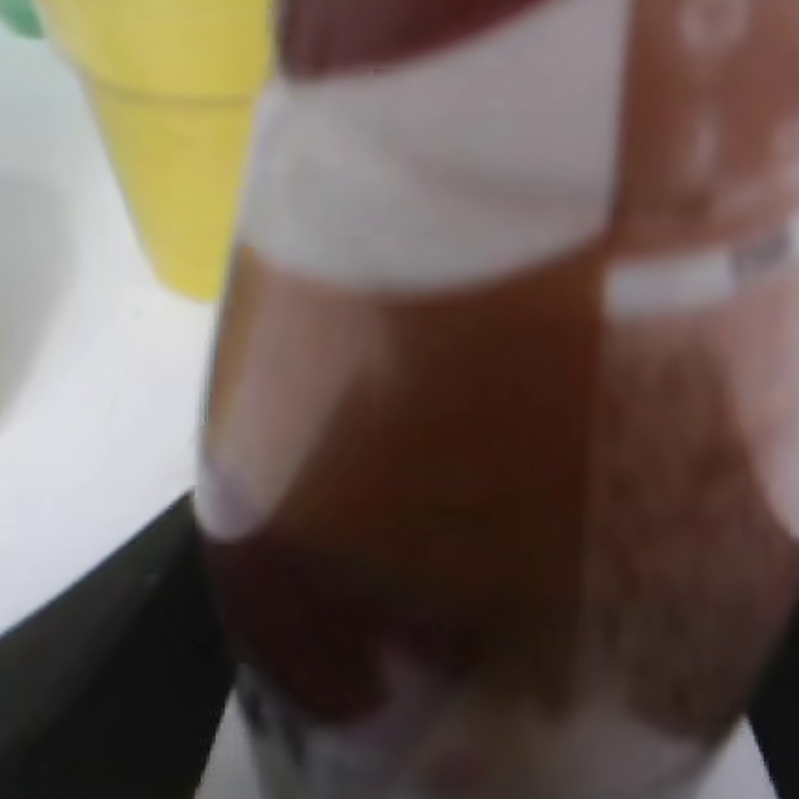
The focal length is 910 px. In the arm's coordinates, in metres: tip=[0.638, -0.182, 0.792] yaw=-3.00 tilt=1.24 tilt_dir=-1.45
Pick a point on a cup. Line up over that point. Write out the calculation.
Cup: at (164, 28)
Spot straight below the gripper: (474, 662)
Gap right in the picture ≈ -0.052 m
Gap up in the picture ≈ 0.072 m
Picture right, in the arm's axes = (cos(yaw), sin(yaw)) = (cos(-3.00), sin(-3.00)) = (-0.990, -0.141)
Picture up, in the arm's axes = (-sin(yaw), cos(yaw)) = (0.141, -0.990)
Move = gap right · picture right + gap up · picture up = -0.052 · (-0.990, -0.141) + 0.072 · (0.141, -0.990) = (0.062, -0.064) m
New position = tip + move = (0.638, -0.182) + (0.062, -0.064) = (0.700, -0.246) m
Distance to move = √(0.062² + (-0.064)²) = 0.089 m
Lined up to begin with (within 0.02 m)? 0.089 ≥ 0.02, so no
